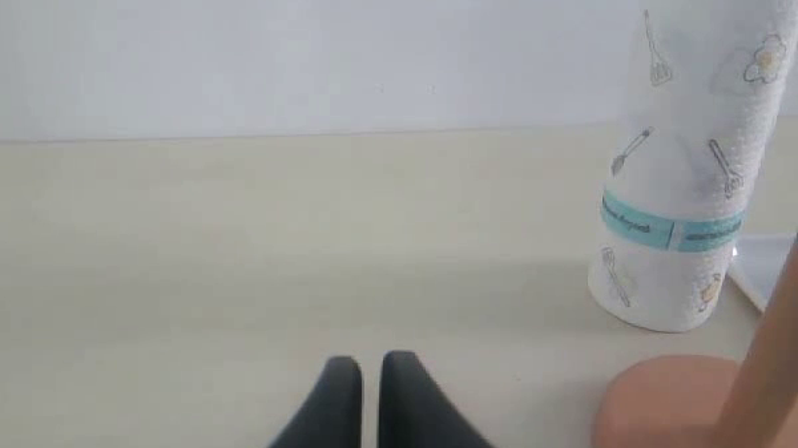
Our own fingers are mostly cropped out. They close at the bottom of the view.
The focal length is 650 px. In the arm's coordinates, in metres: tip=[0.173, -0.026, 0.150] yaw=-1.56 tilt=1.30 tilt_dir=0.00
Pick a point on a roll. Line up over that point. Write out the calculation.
Roll: pixel (698, 153)
Where the gripper would land: below the image
Gap right in the image ≈ 0.177 m
Gap up in the image ≈ 0.240 m
Image right, in the arm's axes = (cos(yaw), sin(yaw)) = (cos(-1.56), sin(-1.56)) = (0.011, -1.000)
Image up, in the arm's axes = (-sin(yaw), cos(yaw)) = (1.000, 0.011)
Move = gap right * image right + gap up * image up = 0.177 * (0.011, -1.000) + 0.240 * (1.000, 0.011) = (0.242, -0.174) m
Target = tip + move = (0.173, -0.026) + (0.242, -0.174) = (0.415, -0.200) m
Distance to move = sqrt(0.242^2 + (-0.174)^2) = 0.298 m
Lined up before the move (within 0.02 m)? 0.298 >= 0.02, so no
